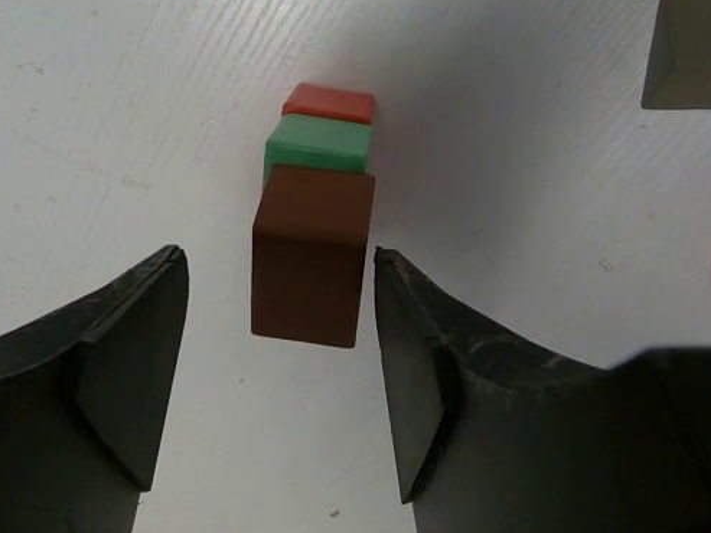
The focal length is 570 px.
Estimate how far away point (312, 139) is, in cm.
16.6
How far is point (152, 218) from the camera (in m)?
0.250
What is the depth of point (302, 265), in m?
0.150
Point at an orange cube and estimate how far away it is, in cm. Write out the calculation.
Position in the image: (318, 101)
Edges: (287, 98), (373, 107)
Size in the image = sqrt((373 - 287)^2 + (107 - 98)^2) = 86 px
Real size ≈ 3.0 cm
Distance = focal length * real size / size in the image = 570 * 3.0 / 86 = 19.9 cm
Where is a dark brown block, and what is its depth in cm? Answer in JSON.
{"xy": [312, 224], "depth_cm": 14.8}
